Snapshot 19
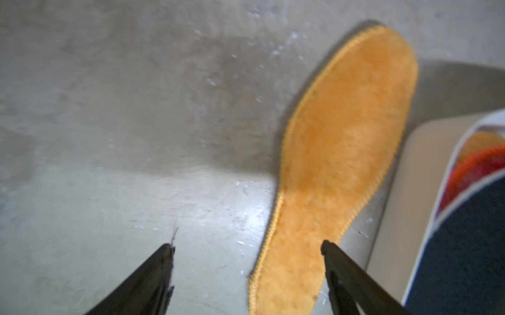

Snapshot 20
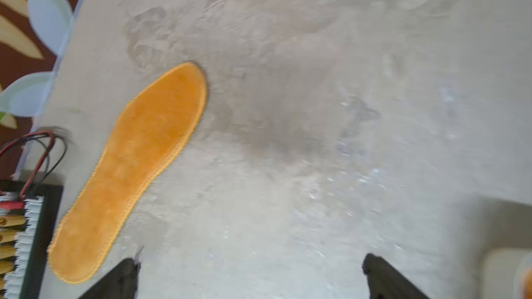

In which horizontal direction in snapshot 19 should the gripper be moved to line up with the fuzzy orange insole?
Right
